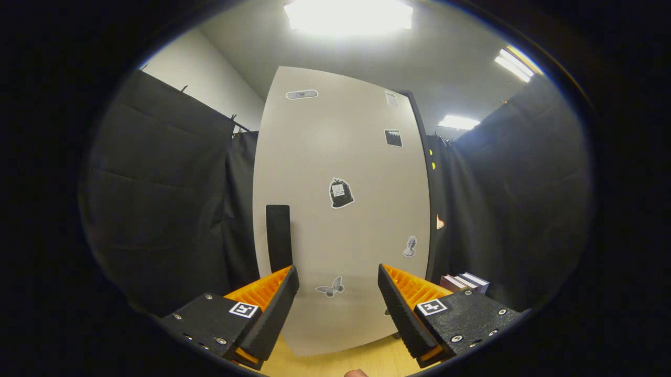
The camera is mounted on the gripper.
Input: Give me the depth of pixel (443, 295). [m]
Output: approximately 0.070 m
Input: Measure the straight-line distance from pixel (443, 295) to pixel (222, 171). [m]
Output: approximately 1.115 m
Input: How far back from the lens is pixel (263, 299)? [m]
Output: approximately 0.083 m
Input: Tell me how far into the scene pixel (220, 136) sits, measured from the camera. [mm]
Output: approximately 858 mm
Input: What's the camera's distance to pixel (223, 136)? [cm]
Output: approximately 87.7 cm
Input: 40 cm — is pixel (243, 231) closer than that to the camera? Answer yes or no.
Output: no
